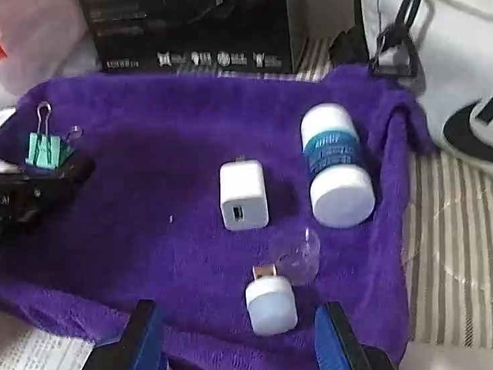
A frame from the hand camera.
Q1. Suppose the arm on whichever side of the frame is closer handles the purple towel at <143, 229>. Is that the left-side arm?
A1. yes

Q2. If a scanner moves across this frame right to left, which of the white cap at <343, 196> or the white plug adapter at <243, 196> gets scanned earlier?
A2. the white cap

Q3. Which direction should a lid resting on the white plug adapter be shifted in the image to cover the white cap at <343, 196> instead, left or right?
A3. right

